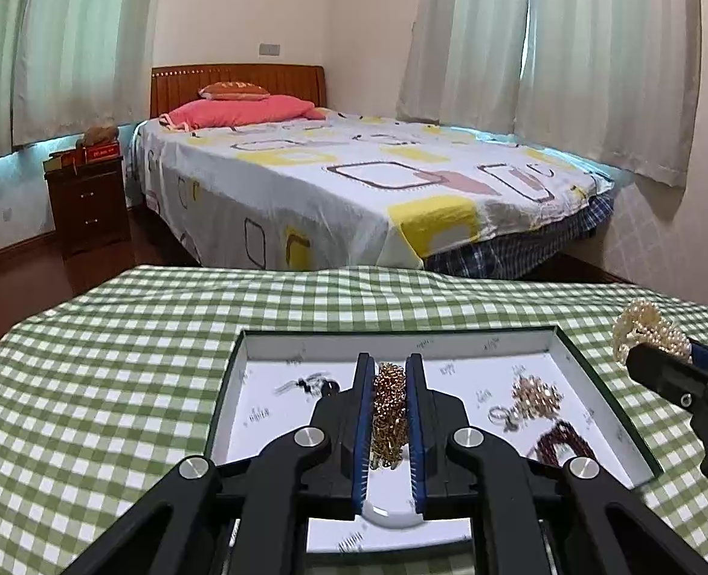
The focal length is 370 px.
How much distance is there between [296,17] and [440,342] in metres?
2.88

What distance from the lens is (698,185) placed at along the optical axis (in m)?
1.06

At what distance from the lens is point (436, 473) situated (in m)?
0.07

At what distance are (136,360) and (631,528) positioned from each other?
408 millimetres

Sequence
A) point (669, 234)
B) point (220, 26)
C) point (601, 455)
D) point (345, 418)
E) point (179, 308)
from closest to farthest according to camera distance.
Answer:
point (345, 418), point (601, 455), point (179, 308), point (669, 234), point (220, 26)

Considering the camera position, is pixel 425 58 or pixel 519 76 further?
pixel 425 58

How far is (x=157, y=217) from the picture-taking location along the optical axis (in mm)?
2080

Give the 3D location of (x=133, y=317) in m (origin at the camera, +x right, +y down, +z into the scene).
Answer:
(-0.272, 0.038, 0.400)

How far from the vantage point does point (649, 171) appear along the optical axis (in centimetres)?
119.0

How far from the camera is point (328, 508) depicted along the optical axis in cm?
6.3

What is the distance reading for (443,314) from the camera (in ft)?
1.40

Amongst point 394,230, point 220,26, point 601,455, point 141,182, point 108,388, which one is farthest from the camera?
point 220,26

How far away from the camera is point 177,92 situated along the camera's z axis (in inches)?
75.79

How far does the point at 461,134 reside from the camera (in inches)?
69.88

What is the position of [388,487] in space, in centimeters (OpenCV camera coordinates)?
(2.1, 14.4, 24.0)

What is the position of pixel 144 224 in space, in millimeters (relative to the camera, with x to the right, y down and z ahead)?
(-1301, -370, 2009)

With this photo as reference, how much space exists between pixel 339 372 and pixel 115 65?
2288mm

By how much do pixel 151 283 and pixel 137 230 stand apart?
175.9 centimetres

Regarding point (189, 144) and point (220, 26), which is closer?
point (189, 144)

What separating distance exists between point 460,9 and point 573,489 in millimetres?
2185

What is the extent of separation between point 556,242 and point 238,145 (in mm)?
1103

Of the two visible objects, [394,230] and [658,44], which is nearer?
[394,230]

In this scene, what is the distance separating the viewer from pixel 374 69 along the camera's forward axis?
226.3 centimetres
